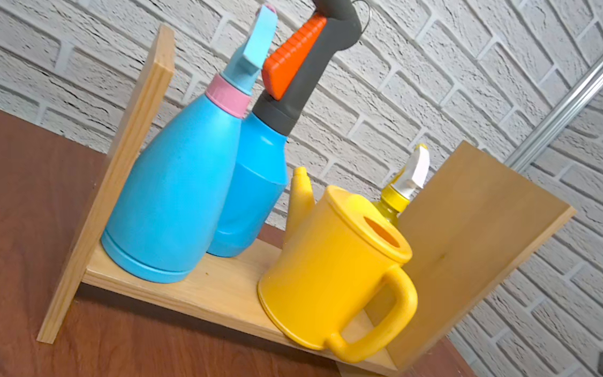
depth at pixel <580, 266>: 76.5cm.
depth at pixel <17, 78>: 48.5cm.
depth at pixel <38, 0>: 46.0cm.
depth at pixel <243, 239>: 35.7cm.
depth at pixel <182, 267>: 27.9cm.
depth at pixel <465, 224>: 43.1cm.
